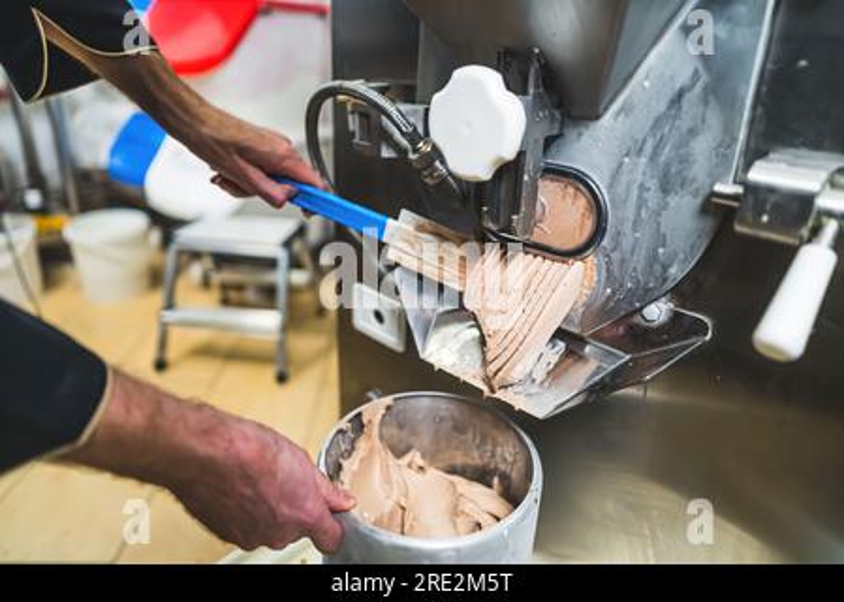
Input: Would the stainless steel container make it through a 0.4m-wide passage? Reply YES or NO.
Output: YES
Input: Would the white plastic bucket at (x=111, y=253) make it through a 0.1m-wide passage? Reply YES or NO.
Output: NO
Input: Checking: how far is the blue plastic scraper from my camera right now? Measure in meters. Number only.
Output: 0.807
